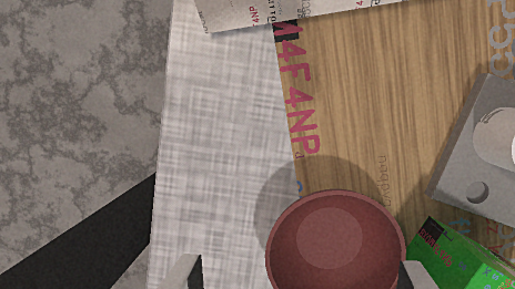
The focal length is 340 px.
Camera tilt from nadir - 10°
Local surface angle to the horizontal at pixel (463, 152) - 0°
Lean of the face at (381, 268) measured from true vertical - 29°
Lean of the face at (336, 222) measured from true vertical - 90°
